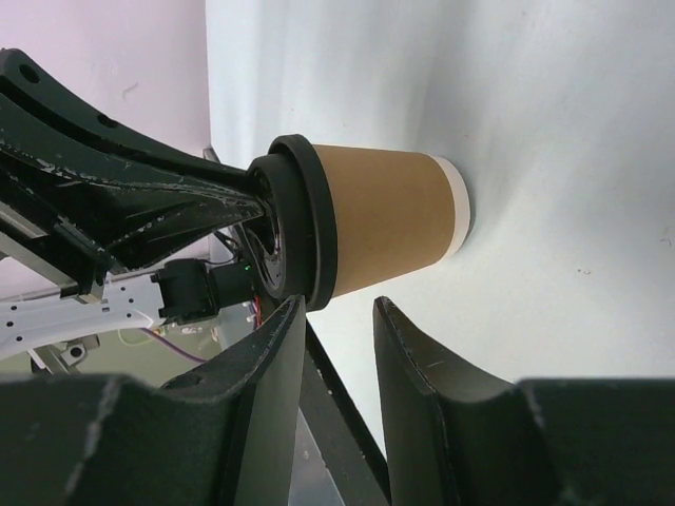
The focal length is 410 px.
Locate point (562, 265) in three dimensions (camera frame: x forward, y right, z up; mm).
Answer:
(183, 99, -4)

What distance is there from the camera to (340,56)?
30.9 cm

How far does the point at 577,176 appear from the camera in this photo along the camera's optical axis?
17.0cm

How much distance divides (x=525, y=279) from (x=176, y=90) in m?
0.672

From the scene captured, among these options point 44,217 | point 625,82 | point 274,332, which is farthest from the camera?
point 44,217

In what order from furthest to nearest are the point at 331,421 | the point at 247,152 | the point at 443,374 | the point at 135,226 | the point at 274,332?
the point at 247,152, the point at 331,421, the point at 135,226, the point at 274,332, the point at 443,374

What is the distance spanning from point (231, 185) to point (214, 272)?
41.2cm

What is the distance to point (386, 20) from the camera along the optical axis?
0.254 m

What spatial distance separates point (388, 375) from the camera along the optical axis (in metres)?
0.101

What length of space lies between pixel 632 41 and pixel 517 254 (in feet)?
0.320

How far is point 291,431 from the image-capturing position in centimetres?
10.8

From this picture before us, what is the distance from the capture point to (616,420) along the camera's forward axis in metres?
0.032

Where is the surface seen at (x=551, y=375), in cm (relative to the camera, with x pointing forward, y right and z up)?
(20.0, 10.2, -5.9)

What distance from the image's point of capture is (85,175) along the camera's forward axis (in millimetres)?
170

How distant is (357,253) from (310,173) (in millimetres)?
41

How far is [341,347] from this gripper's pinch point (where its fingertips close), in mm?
280

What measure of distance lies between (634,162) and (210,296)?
20.90 inches

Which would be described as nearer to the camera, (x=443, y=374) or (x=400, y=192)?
(x=443, y=374)

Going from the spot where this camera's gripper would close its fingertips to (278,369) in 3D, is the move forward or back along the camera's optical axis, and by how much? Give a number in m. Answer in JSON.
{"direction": "back", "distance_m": 0.061}

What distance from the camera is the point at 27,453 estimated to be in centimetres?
3.1

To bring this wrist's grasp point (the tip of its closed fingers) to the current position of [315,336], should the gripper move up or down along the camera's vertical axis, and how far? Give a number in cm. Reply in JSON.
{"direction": "down", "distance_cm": 7.9}

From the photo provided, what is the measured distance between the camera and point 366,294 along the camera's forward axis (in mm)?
350

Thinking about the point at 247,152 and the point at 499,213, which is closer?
the point at 499,213

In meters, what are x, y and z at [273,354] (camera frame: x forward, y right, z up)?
(0.090, -0.015, -0.022)

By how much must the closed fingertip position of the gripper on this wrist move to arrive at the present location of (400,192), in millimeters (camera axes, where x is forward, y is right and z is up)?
(46, 29, 47)

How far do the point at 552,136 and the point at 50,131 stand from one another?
209 mm

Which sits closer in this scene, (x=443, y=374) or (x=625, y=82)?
(x=443, y=374)
